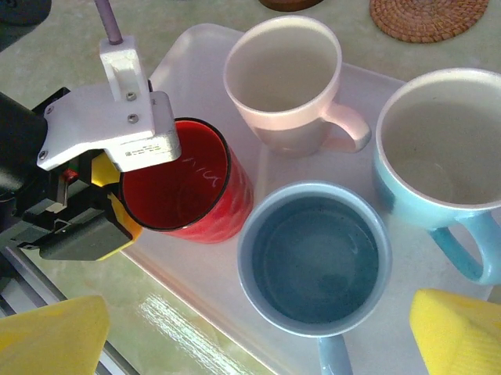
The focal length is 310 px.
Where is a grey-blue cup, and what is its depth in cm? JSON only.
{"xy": [312, 262], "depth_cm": 25.3}
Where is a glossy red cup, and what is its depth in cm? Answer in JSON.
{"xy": [176, 191], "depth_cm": 28.6}
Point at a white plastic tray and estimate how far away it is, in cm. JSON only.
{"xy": [199, 43], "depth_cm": 36.9}
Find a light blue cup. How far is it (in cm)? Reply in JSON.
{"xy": [442, 148], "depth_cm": 22.9}
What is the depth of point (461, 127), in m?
0.201
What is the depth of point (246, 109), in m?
0.201
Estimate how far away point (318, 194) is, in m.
0.200
